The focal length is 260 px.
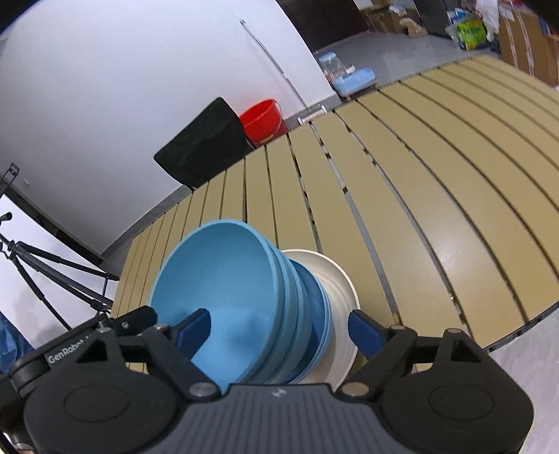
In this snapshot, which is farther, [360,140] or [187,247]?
[360,140]

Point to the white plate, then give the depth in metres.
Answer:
(341,279), 0.257 metres

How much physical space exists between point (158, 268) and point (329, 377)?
1.535 feet

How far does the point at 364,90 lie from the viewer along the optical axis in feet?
4.769

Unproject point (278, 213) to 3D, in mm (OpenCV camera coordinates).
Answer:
(-3, -62, 411)

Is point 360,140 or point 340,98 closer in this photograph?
point 360,140

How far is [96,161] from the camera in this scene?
169.0 centimetres

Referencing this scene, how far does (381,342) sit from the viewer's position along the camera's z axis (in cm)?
9.7

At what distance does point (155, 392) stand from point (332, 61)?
1839mm

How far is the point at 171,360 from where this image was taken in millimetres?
68

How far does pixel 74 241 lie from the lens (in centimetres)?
242.9

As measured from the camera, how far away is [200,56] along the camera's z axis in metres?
1.223

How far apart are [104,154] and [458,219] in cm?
230.1

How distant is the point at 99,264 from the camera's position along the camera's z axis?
8.938ft

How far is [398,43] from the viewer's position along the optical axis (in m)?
1.840

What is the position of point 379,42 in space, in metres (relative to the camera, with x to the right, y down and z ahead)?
(1.123, -2.380, 2.069)

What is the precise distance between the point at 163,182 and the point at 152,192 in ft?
0.551

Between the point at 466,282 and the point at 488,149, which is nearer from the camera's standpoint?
the point at 466,282

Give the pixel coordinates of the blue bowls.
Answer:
[224, 297]
